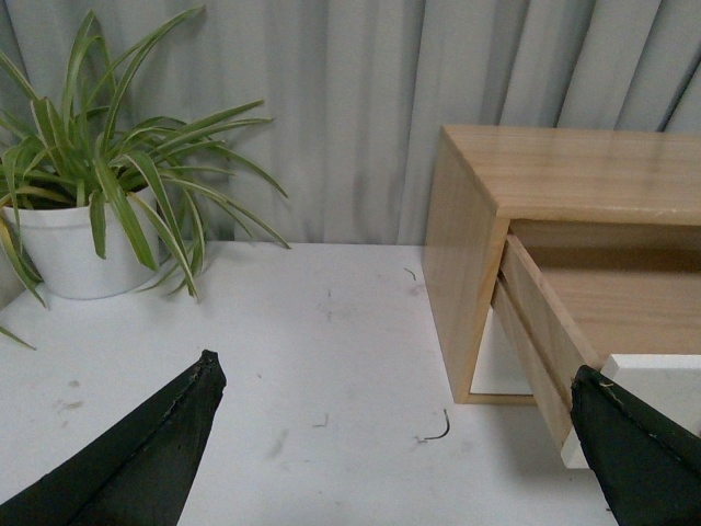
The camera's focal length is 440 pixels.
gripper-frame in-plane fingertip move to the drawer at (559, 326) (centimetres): 11.0 to the right, 8.2 down
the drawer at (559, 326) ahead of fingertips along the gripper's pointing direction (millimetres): 121
